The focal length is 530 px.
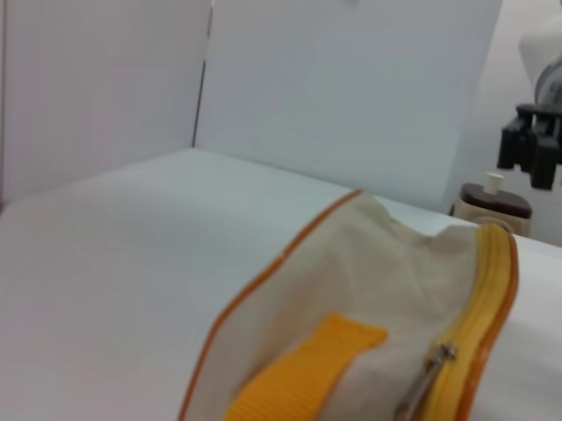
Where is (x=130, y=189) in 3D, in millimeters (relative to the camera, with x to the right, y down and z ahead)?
(-171, -27, 633)

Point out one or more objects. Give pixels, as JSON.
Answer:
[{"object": "zipper", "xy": [431, 367]}]

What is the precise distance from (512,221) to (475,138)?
41.0cm

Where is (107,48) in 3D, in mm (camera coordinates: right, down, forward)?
(-189, -186, 610)

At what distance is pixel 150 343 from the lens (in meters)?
0.361

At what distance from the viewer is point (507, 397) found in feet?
1.254

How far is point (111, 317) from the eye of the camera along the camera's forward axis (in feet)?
1.245

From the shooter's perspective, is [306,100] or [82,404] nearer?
[82,404]

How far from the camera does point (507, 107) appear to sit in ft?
7.762

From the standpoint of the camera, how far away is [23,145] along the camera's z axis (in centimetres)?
52.7

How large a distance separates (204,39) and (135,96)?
0.199m

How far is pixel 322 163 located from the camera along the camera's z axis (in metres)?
0.836

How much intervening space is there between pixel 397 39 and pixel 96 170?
0.445 metres

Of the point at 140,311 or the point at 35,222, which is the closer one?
the point at 140,311

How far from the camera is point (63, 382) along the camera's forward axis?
310 mm

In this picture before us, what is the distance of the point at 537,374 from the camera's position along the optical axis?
16.54 inches

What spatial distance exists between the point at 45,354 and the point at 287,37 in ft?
2.001

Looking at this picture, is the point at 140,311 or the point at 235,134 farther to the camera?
the point at 235,134
